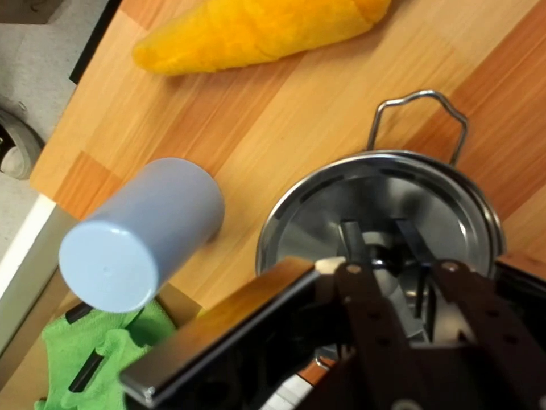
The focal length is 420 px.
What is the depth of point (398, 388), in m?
0.073
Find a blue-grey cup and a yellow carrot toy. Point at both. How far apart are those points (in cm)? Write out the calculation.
Blue-grey cup: pixel (126, 248), depth ≈ 15.0 cm
Yellow carrot toy: pixel (235, 33), depth ≈ 15.3 cm
Offset across the image ≈ 8.7 cm
Depth offset = 15.3 - 15.0 = 0.3 cm
Distance = sqrt(offset across the image^2 + depth offset^2) = sqrt(8.7^2 + 0.3^2) = 8.7 cm
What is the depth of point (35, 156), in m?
0.811
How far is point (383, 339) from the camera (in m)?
0.088
